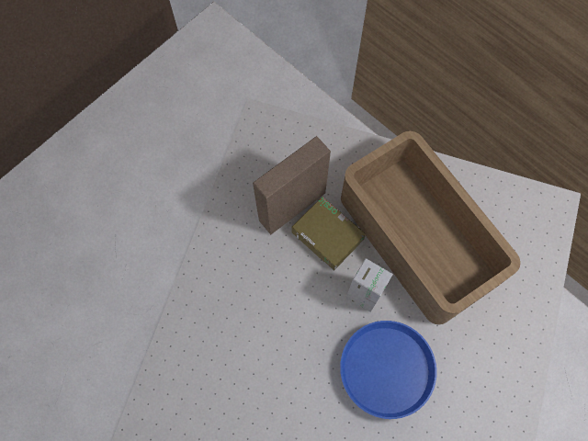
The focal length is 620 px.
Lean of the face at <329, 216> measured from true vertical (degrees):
90
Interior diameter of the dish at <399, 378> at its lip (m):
0.091
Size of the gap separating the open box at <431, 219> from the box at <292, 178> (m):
0.017
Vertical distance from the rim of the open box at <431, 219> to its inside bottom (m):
0.054
